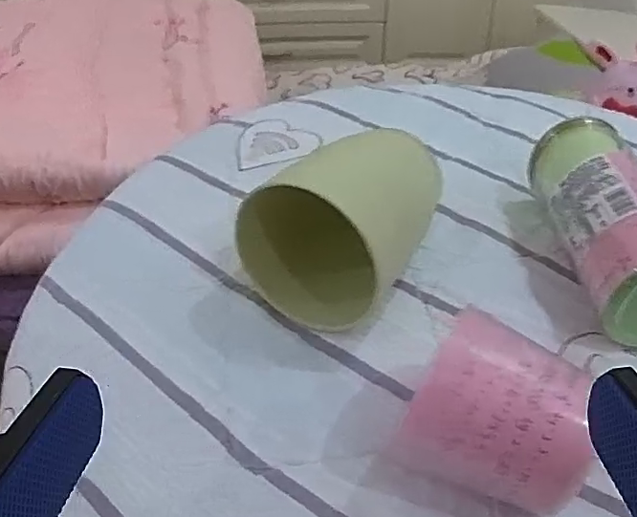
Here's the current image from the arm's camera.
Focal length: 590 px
**Length of the straight line joining the pink quilt @ (10, 149) and the point at (330, 424)? If something is missing from the image, reply "skip".**
0.674m

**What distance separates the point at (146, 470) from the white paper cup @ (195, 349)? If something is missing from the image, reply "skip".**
skip

